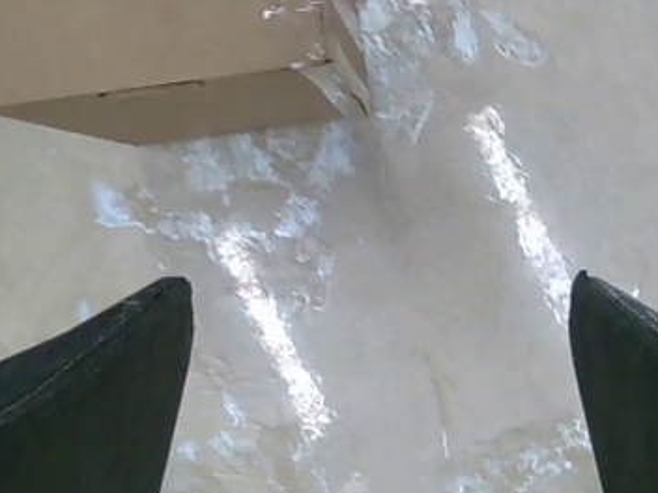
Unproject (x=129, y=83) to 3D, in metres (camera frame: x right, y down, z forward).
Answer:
(-0.054, -0.045, 0.203)

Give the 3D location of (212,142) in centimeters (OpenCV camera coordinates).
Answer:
(-5.0, -4.5, 31.9)

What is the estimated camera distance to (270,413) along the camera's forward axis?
32.5 cm

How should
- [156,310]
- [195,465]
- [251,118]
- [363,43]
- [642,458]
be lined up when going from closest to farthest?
[642,458]
[156,310]
[251,118]
[363,43]
[195,465]

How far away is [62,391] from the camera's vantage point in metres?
0.094

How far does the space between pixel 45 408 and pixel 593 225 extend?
254 mm

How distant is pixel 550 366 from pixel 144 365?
221 millimetres

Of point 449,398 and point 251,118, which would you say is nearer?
point 251,118

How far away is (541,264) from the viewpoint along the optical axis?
0.302m

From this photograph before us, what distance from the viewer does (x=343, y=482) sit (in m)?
0.323

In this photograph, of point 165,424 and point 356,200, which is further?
point 356,200

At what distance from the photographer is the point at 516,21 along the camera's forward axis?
0.970 feet

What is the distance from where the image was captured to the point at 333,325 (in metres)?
0.318

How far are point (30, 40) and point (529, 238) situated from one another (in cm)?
20.0

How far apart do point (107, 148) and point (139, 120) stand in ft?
0.264

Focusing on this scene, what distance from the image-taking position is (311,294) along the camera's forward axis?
31.8 centimetres

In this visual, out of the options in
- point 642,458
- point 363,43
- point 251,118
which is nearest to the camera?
point 642,458

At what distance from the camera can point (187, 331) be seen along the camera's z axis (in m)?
0.150

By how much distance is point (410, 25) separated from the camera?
0.993 feet

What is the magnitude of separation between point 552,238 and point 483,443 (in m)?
0.092

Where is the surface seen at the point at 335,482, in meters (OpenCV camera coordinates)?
(0.003, 0.102, 0.323)

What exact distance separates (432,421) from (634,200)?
0.125 metres

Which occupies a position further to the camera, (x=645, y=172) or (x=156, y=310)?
(x=645, y=172)
